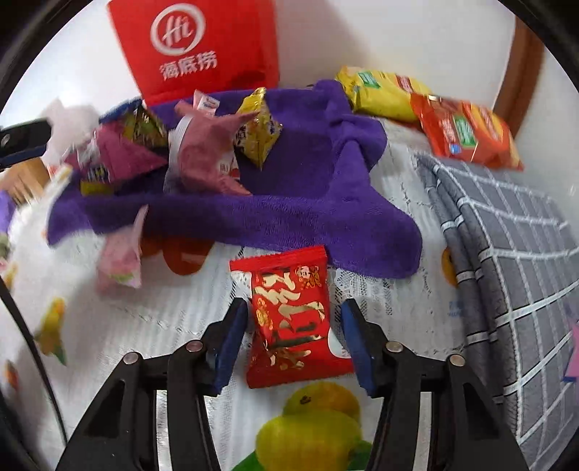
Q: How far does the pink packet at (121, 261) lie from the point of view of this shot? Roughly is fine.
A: 5 in.
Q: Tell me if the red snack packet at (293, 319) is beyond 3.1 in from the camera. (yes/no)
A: Yes.
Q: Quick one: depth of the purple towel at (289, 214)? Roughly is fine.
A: 5 in.
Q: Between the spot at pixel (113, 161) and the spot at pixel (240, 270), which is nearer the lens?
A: The spot at pixel (240, 270).
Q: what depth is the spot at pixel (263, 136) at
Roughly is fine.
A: 7 in.
